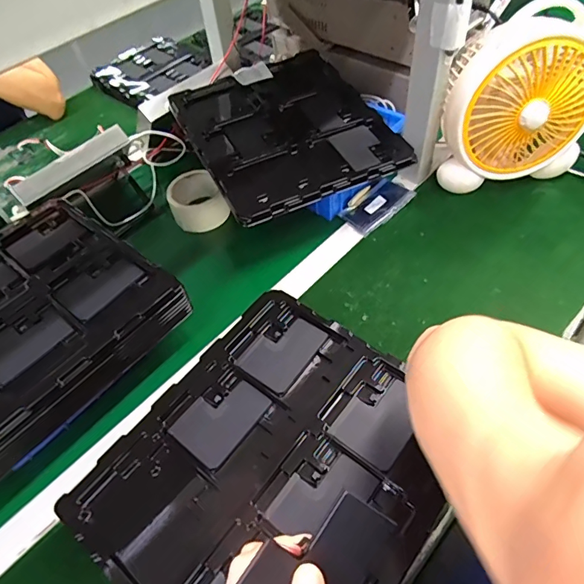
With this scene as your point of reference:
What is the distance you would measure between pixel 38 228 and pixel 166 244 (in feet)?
0.672

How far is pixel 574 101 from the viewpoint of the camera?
657mm

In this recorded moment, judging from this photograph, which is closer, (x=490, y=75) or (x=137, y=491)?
(x=137, y=491)

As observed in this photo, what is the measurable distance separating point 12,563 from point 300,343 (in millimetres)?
366

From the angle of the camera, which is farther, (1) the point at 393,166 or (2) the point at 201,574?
(1) the point at 393,166

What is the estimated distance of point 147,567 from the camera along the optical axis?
15.23 inches

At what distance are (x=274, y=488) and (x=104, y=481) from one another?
0.552ft

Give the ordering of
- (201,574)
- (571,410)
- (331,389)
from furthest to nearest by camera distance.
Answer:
1. (331,389)
2. (201,574)
3. (571,410)

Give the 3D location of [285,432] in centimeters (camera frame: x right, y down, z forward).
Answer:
(-0.6, 13.8, 44.2)

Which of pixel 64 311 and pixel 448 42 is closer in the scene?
pixel 64 311

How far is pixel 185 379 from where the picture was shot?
1.605ft

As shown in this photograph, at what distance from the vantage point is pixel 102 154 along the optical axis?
710 millimetres

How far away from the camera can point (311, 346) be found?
0.505 m

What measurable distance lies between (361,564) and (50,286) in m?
0.445

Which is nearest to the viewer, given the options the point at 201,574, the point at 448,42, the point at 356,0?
the point at 201,574

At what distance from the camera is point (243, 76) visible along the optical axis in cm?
77.8

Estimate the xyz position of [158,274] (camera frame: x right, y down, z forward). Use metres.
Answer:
(-0.157, -0.020, 0.533)

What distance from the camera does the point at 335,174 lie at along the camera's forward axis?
64.0 centimetres

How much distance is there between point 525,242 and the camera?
25.77 inches

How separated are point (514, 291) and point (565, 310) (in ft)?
0.213

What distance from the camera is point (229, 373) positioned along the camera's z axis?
489mm

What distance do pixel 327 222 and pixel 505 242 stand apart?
0.265 meters

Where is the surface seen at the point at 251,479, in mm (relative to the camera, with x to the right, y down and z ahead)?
(-38, 174, 419)
